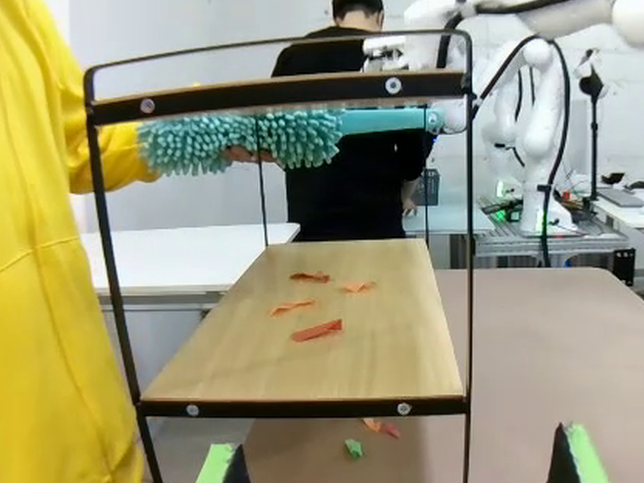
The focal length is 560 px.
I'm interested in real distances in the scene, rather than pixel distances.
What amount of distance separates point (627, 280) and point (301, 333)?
75.54 inches

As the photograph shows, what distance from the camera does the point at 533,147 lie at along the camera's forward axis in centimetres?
192.3

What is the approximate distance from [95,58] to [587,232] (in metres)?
1.937

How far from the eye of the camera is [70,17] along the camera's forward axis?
67.32 inches

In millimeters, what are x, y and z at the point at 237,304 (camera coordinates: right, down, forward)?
(-75, 54, 486)

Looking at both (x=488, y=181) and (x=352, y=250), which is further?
(x=488, y=181)

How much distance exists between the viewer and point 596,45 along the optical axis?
3164 millimetres

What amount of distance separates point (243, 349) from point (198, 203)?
9.033 ft

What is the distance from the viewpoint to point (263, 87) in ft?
0.923

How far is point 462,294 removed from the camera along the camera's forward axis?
0.940 meters

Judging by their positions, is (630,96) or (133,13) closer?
(133,13)

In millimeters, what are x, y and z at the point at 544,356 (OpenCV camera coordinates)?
(291, 148, 680)

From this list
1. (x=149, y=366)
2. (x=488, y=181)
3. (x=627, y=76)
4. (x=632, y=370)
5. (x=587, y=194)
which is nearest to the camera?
(x=632, y=370)

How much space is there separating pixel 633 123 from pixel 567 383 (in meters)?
3.318

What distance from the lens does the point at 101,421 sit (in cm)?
56.6

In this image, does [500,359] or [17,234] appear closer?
[17,234]

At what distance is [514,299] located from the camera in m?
0.898

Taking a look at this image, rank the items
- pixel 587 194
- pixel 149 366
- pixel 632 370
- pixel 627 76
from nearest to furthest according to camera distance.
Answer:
pixel 632 370 → pixel 149 366 → pixel 587 194 → pixel 627 76

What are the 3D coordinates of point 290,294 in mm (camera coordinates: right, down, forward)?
(-29, 48, 503)

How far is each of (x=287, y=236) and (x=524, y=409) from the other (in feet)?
3.333

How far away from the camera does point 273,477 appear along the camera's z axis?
0.488 meters

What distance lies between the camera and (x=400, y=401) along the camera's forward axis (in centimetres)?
30.6

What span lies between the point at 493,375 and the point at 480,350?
0.075m
